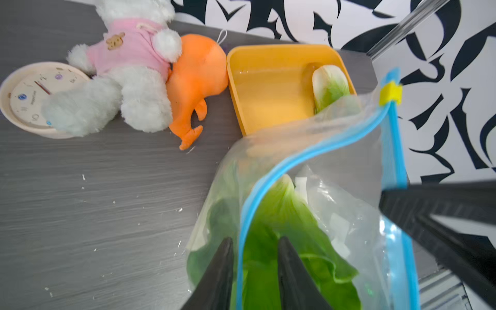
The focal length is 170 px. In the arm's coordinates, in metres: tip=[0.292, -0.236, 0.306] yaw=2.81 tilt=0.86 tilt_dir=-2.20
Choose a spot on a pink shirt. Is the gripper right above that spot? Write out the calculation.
Pink shirt: at (133, 51)
Spot straight below the gripper: (208, 223)
Offset right in the picture ≈ -0.154 m
Offset up in the picture ≈ 0.260 m
Picture right, in the arm's axes = (cos(yaw), sin(yaw)) = (cos(2.81), sin(2.81)) = (-0.946, 0.326)
Picture up, in the arm's axes = (-sin(yaw), cos(yaw)) = (-0.326, -0.946)
Move = offset right × picture right + offset up × picture up = -0.154 × (-0.946, 0.326) + 0.260 × (-0.326, -0.946) = (0.061, -0.296) m
Target = tip + move = (0.292, -0.236) + (0.061, -0.296) = (0.353, -0.532) m
Length of the move = √(0.061² + (-0.296)²) = 0.302 m
Lined up (within 0.02 m)? 0.302 ≥ 0.02, so no
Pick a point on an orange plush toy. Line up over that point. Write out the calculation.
Orange plush toy: at (199, 78)
Spot straight below the gripper: (208, 223)
Offset right in the picture ≈ -0.045 m
Offset up in the picture ≈ 0.251 m
Picture right, in the arm's axes = (cos(yaw), sin(yaw)) = (cos(2.81), sin(2.81)) = (-0.946, 0.326)
Picture up, in the arm's axes = (-sin(yaw), cos(yaw)) = (-0.326, -0.946)
Move = offset right × picture right + offset up × picture up = -0.045 × (-0.946, 0.326) + 0.251 × (-0.326, -0.946) = (-0.039, -0.252) m
Target = tip + move = (0.292, -0.236) + (-0.039, -0.252) = (0.253, -0.488) m
Length of the move = √((-0.039)² + (-0.252)²) = 0.255 m
Lined up before moving (within 0.02 m)? 0.255 ≥ 0.02, so no
